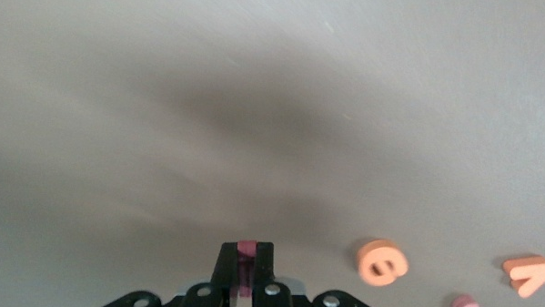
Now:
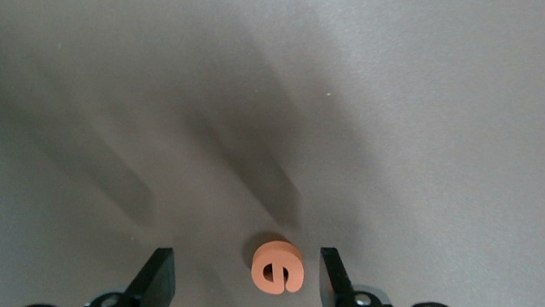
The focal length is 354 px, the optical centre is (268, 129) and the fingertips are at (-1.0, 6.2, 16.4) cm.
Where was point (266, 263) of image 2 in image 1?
[371, 262]
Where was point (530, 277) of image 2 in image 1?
out of view
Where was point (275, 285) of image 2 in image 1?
[383, 277]
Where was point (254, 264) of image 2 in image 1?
[360, 265]
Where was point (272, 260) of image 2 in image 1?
[376, 258]
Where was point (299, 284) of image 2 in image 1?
[404, 267]
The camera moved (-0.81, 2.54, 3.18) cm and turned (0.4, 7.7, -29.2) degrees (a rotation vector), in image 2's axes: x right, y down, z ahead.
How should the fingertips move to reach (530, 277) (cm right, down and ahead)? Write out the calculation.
Same point in image 1: out of view, so can't triangulate
Depth ≈ 17.5 cm
Right of the camera ≈ 13.1 cm
Down from the camera ≈ 7.4 cm
From the fingertips = (right, down, depth) - fingertips = (13.1, 7.4, 17.5) - (-1.0, 6.2, 16.4) = (14.1, 1.2, 1.1) cm
If I closed now, would that point be between the fingertips? no
